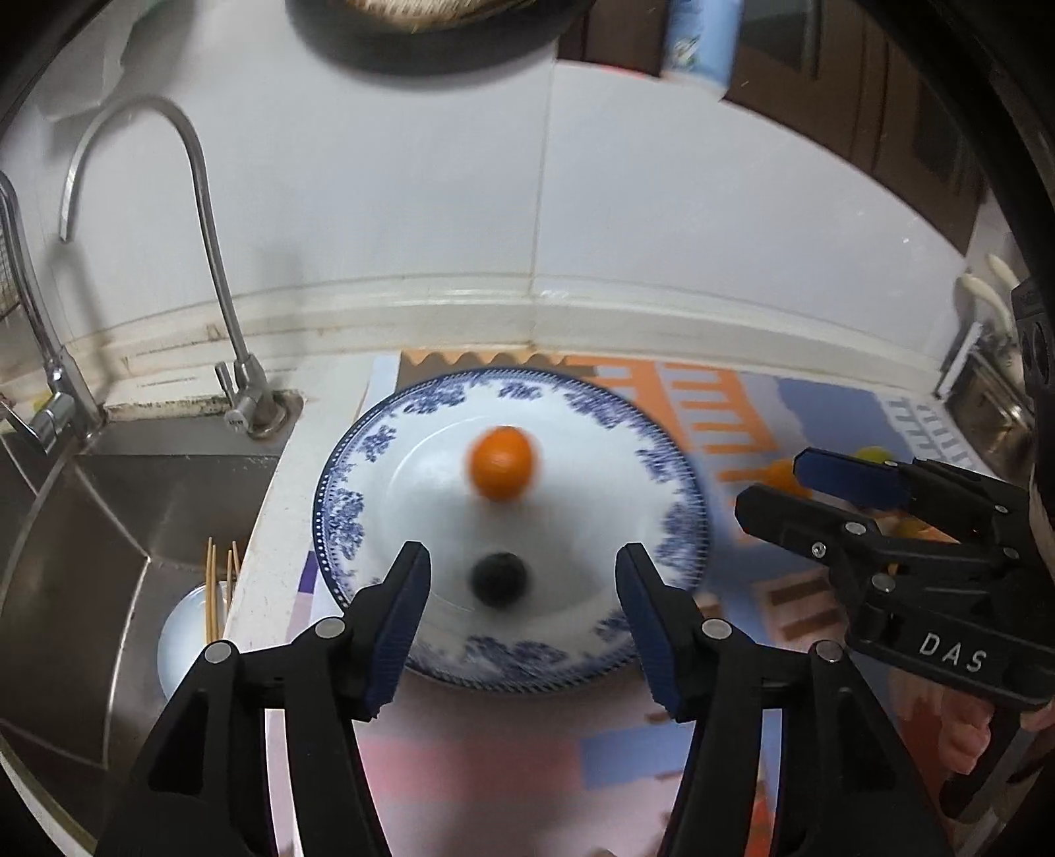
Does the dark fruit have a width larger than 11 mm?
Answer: yes
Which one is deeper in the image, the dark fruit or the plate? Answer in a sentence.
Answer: The plate, it's more distant.
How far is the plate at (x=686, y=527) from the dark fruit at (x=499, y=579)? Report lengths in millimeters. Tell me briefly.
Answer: About 106 mm.
